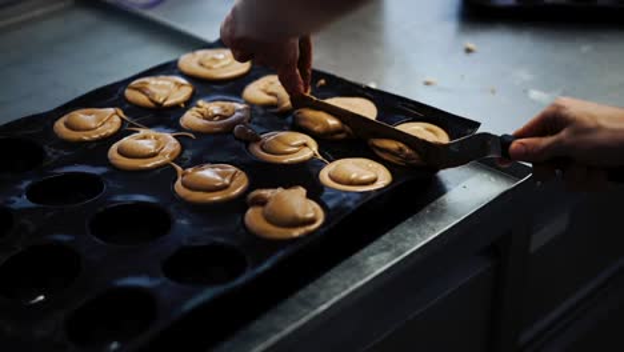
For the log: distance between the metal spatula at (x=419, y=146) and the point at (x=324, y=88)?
Roughly 18.5 centimeters.
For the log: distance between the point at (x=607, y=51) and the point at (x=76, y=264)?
Roughly 70.2 centimeters.
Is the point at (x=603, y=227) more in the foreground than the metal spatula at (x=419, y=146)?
No.
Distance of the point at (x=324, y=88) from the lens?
Roughly 118.9 centimeters.
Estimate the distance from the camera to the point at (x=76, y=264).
Roughly 96.2 centimeters.
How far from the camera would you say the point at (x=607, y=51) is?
Roughly 134.4 centimeters.
